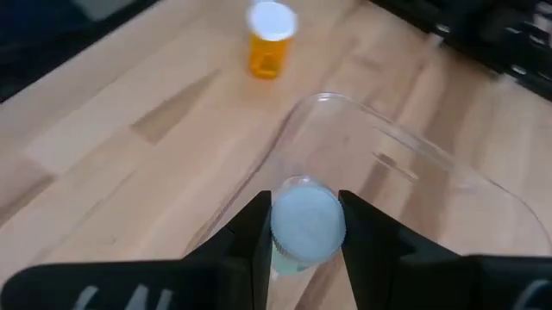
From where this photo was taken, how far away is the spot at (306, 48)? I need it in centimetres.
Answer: 33.6 cm
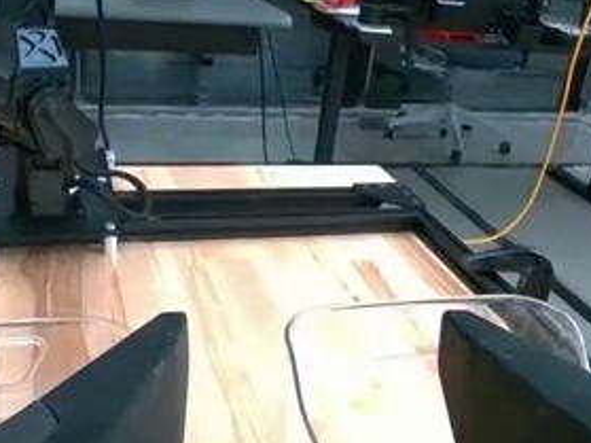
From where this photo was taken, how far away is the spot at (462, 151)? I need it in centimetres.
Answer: 351.7 cm
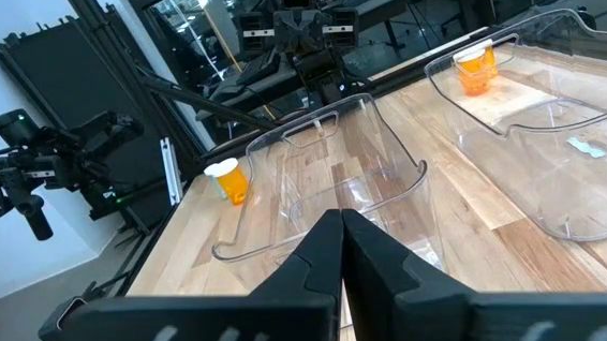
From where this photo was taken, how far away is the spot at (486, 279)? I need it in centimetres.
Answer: 25.6 cm
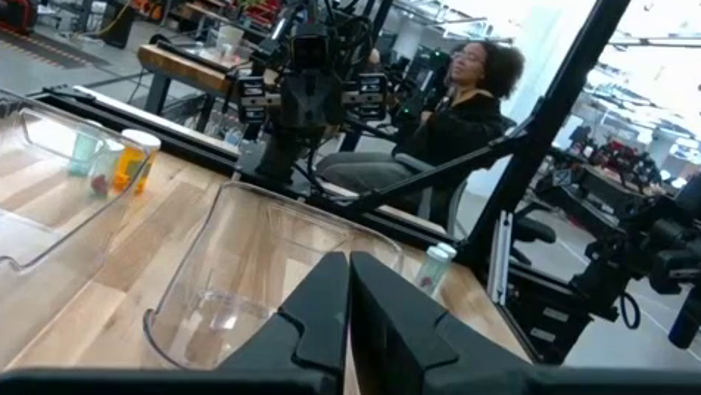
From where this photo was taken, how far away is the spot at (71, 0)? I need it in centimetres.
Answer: 441.9 cm
